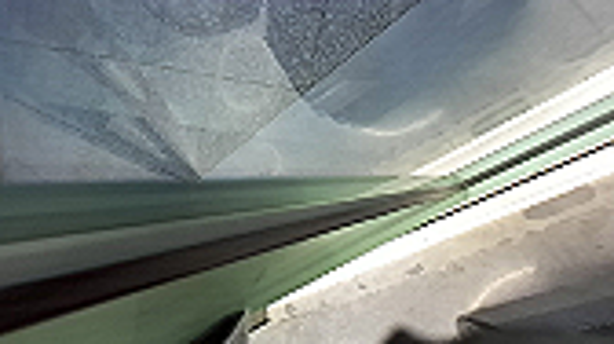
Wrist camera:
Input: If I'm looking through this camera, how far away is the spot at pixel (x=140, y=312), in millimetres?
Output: ~147mm
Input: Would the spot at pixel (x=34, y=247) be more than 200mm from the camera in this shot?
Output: No
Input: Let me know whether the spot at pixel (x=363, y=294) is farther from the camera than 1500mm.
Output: No
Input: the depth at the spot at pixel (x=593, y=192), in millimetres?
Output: ~803mm
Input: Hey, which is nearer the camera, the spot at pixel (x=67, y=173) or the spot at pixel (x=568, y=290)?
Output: The spot at pixel (x=67, y=173)
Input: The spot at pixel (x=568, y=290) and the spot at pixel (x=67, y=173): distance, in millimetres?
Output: ~1060mm
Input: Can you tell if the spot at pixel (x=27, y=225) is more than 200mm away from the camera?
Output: No
